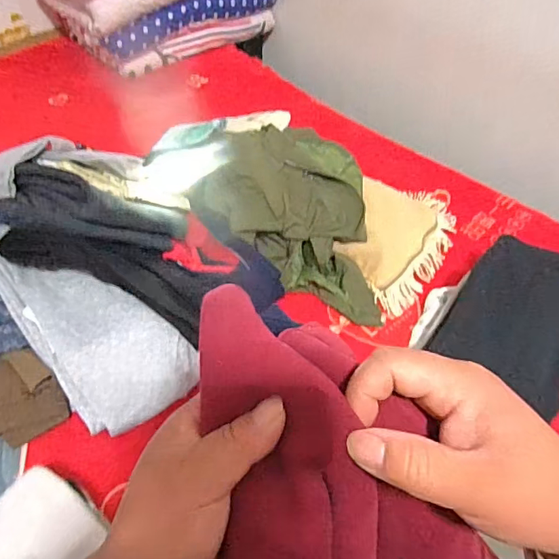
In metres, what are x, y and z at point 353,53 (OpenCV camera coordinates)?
(0.286, -0.893, 1.924)

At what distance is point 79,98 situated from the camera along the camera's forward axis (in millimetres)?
1500

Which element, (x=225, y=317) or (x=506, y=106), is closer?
(x=225, y=317)

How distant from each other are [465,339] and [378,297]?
0.200 metres

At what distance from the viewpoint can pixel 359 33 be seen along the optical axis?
1.875 m

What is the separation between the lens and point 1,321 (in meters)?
0.751

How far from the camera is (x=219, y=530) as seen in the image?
0.666 feet

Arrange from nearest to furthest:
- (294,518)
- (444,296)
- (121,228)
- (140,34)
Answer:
1. (294,518)
2. (121,228)
3. (444,296)
4. (140,34)

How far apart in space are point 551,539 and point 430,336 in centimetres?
64.6

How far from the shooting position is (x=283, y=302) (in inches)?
36.88

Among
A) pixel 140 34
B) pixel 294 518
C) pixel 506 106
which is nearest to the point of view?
pixel 294 518

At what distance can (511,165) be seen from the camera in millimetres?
1819

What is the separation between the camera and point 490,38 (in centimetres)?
161.9

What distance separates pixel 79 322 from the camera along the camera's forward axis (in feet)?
2.521

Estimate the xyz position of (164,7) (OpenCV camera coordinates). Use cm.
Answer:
(-35.3, -82.8, 145.2)

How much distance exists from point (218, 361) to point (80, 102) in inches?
60.67

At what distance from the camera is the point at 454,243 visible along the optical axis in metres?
1.016

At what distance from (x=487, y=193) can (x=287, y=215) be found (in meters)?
0.470

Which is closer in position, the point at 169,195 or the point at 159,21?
the point at 169,195

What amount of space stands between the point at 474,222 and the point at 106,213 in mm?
759

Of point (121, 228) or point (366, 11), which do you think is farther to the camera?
point (366, 11)

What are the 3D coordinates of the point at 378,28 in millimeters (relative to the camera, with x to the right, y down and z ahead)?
(368, -941, 1833)

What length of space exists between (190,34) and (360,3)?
0.689 metres
